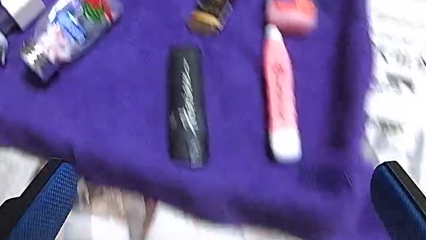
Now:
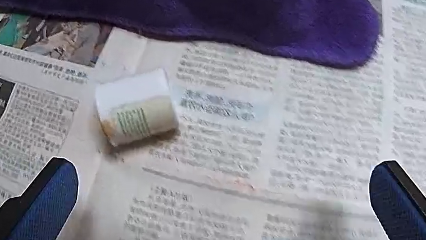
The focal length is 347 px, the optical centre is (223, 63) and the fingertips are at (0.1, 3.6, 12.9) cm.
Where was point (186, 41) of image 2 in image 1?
[234, 225]
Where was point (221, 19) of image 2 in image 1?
[269, 218]
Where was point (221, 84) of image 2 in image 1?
out of view
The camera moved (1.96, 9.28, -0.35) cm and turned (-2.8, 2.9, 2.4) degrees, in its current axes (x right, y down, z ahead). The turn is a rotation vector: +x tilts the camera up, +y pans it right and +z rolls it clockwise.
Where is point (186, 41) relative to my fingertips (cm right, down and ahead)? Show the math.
Match in image 1: (234, 225)
Lens distortion: too large to triangulate
Depth ≈ 18.0 cm
Right of the camera = (x - centre x) × depth / focal length = (186 - 223) × 18.0 / 347 = -1.9 cm
Down from the camera = (y - centre y) × depth / focal length = (41 - 63) × 18.0 / 347 = -1.1 cm
From the fingertips = (right, down, depth) - fingertips = (-1.9, -1.1, 18.0) - (0.1, 3.6, 12.9) = (-2.0, -4.7, 5.1) cm
Between the fingers? no
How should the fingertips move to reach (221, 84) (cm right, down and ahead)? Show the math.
Match in image 1: out of view, so can't triangulate
Depth ≈ 16.7 cm
Right of the camera = (x - centre x) × depth / focal length = (221 - 223) × 16.7 / 347 = -0.1 cm
Down from the camera = (y - centre y) × depth / focal length = (84 - 63) × 16.7 / 347 = 1.0 cm
From the fingertips = (right, down, depth) - fingertips = (-0.1, 1.0, 16.7) - (0.1, 3.6, 12.9) = (-0.2, -2.6, 3.8) cm
Between the fingers? no
